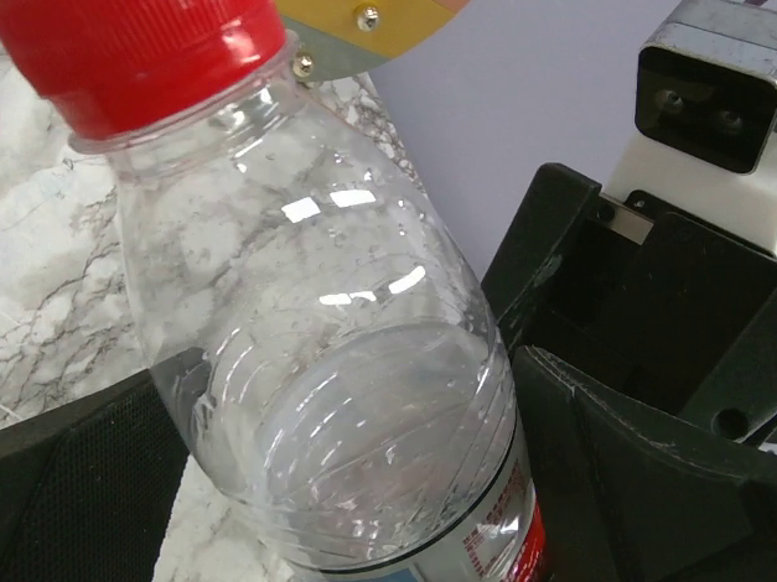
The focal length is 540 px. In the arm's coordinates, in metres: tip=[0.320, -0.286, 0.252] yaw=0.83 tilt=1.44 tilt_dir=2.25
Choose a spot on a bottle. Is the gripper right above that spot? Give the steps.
Bottle: at (315, 325)
Where the gripper would land: (24, 466)
Error right in the image ~ -0.048 m, ignoring height (the point only appears right of the landing spot because of the viewpoint)
Error up in the image ~ -0.018 m, ignoring height (the point only appears above the landing spot because of the viewpoint)
Image right, in the arm's axes = (cos(yaw), sin(yaw)) = (cos(0.83), sin(0.83)) = (0.675, 0.738)
Image up, in the arm's axes = (-sin(yaw), cos(yaw)) = (-0.738, 0.675)
Move = error right * image right + error up * image up = -0.048 * (0.675, 0.738) + (-0.018) * (-0.738, 0.675) = (-0.019, -0.048) m
Goal = tip + move = (0.320, -0.286) + (-0.019, -0.048) = (0.301, -0.334) m
Distance to move = sqrt((-0.019)**2 + (-0.048)**2) = 0.052 m
Lined up (within 0.02 m)? 0.052 >= 0.02, so no
